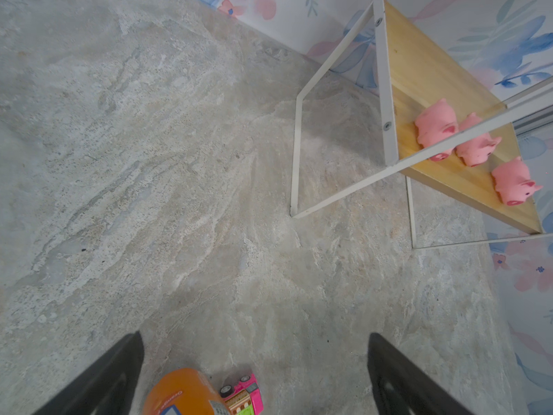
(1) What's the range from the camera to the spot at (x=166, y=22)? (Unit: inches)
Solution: Somewhere near 12.2 in.
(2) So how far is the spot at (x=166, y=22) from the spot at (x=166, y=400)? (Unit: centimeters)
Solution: Close to 40.5 cm.
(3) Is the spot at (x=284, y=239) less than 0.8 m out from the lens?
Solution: Yes
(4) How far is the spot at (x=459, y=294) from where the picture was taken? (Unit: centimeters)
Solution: Roughly 51.9 cm.
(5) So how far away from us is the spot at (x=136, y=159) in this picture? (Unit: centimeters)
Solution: 24.7 cm or so.
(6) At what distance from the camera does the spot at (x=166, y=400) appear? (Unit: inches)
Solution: 6.5 in from the camera.
